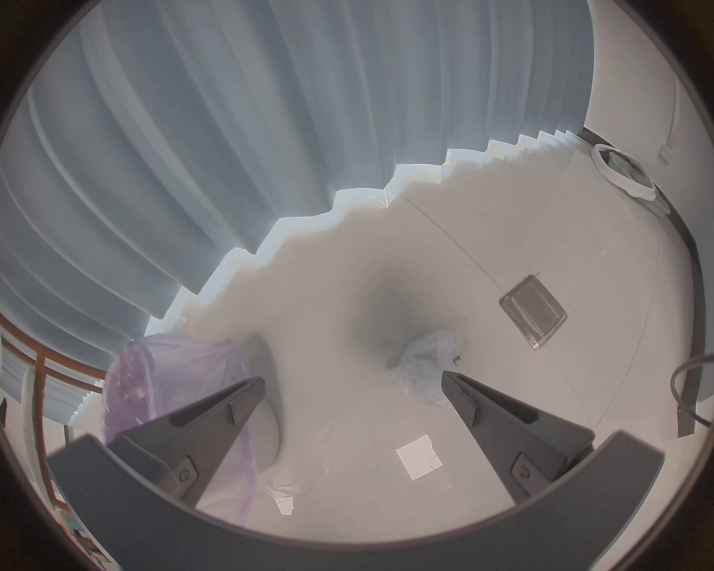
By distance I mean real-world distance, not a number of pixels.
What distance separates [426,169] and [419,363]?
23.48 inches

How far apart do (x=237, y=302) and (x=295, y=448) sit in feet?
1.22

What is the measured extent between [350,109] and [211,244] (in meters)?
0.50

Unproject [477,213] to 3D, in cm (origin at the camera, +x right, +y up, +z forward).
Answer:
(30.7, 18.4, 42.2)

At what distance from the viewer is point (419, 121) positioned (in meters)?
0.41

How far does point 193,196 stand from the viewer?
34.8cm

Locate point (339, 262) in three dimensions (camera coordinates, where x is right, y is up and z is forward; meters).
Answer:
(-0.039, 0.057, 0.443)

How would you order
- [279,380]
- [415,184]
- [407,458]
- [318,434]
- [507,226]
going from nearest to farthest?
[407,458] → [318,434] → [279,380] → [507,226] → [415,184]

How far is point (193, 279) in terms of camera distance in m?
0.44

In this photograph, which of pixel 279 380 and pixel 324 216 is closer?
pixel 279 380

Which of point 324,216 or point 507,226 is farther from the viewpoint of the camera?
point 324,216

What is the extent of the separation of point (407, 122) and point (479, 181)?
27.7cm

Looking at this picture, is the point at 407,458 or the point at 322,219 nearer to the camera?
the point at 407,458

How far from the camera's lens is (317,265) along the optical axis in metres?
0.45

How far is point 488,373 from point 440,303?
14.8cm

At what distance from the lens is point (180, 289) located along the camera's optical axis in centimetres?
50.6

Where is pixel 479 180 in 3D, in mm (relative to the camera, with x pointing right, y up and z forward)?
(377, 327, 483)

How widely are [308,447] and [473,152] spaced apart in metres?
0.98

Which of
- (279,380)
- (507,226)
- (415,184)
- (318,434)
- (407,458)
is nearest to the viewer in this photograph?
(407,458)

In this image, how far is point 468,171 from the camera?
516mm

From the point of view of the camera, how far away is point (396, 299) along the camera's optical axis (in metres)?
0.36

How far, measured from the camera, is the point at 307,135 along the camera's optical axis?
0.33 metres

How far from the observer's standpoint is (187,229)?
39.0 centimetres
